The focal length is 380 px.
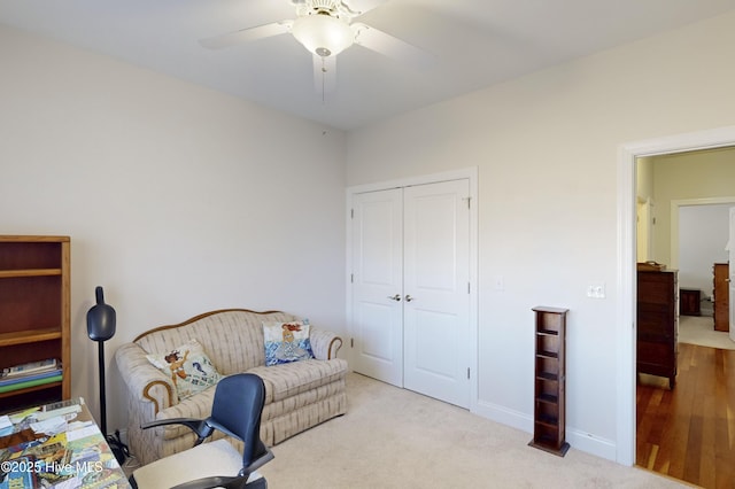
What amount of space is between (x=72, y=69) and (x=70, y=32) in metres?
0.26

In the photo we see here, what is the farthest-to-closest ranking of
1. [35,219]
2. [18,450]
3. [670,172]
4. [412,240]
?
[670,172] > [412,240] > [35,219] > [18,450]

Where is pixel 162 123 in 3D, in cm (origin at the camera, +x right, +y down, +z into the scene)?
(-162, -96, 299)

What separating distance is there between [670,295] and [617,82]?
8.13 feet

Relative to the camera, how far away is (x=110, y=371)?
2.72 m

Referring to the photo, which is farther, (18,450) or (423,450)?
(423,450)

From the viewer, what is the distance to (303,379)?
2928mm

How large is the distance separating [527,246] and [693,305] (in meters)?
7.01

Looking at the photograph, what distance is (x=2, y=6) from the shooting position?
215 centimetres

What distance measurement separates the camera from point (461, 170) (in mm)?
3428

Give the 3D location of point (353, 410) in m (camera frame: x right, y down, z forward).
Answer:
(-0.13, 1.48, 3.36)

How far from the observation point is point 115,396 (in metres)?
2.74

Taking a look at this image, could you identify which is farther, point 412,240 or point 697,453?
point 412,240

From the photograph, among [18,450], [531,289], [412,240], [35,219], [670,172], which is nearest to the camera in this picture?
[18,450]

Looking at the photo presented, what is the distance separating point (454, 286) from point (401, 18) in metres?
2.23

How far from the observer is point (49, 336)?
87.6 inches

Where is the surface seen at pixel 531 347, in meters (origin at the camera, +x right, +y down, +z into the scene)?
(1.30, 0.82, 3.00)

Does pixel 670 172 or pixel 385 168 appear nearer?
pixel 385 168

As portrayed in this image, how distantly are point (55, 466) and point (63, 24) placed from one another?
2489mm

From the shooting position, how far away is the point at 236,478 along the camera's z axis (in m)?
1.47

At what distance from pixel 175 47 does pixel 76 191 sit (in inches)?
47.1

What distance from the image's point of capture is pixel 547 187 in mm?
2926

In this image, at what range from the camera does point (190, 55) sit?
268 centimetres
